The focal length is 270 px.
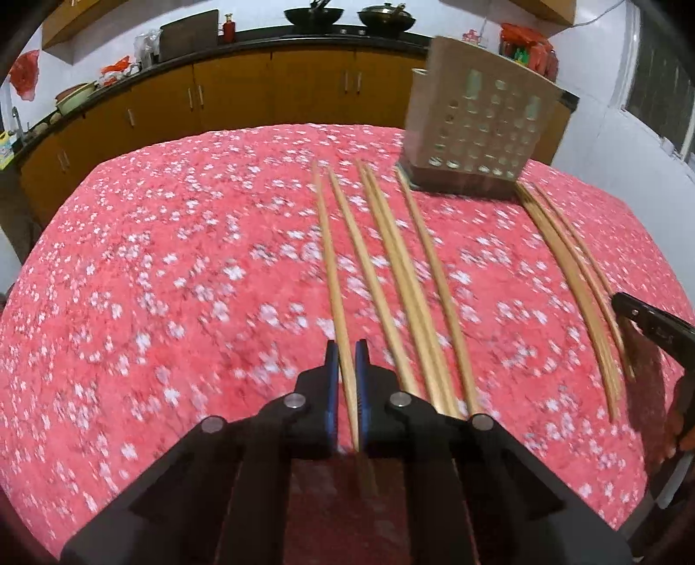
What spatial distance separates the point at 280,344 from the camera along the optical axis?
0.132m

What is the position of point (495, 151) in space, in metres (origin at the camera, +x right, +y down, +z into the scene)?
(0.139, -0.123, 0.199)

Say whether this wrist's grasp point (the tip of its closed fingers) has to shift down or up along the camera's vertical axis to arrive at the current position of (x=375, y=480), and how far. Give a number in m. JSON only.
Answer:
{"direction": "down", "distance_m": 0.052}

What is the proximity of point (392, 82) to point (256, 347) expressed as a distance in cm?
138.4

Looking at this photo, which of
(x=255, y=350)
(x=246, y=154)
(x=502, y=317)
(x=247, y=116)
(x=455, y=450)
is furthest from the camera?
(x=247, y=116)

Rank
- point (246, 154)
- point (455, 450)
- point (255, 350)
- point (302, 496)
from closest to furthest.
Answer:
point (455, 450)
point (302, 496)
point (255, 350)
point (246, 154)

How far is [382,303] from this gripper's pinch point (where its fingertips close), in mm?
36

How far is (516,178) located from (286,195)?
0.769 ft

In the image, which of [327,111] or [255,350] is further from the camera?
[327,111]

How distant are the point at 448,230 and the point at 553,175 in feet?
1.151

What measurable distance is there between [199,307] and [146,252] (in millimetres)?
80

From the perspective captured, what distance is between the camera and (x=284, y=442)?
61 mm

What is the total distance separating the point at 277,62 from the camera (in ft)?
2.859

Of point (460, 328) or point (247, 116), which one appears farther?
point (247, 116)

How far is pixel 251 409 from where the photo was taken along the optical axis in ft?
0.360

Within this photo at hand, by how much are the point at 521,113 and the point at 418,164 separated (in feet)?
0.373

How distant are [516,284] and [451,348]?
0.270ft

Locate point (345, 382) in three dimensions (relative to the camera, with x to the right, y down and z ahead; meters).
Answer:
(0.000, 0.045, 0.117)

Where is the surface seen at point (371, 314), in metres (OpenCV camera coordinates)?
(0.014, 0.017, 0.148)

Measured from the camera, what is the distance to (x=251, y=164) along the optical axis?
24.0 cm

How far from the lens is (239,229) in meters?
0.182

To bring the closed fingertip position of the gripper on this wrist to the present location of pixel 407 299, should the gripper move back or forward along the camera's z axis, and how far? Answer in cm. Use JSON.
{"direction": "forward", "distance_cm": 2.2}

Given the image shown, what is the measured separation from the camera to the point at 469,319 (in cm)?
15.0

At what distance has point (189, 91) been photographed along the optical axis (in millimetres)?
865

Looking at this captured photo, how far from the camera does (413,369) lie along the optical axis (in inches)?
5.06

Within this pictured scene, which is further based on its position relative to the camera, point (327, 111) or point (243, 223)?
point (327, 111)

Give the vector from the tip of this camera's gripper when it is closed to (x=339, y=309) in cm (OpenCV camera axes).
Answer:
(-0.3, -2.0, 1.6)
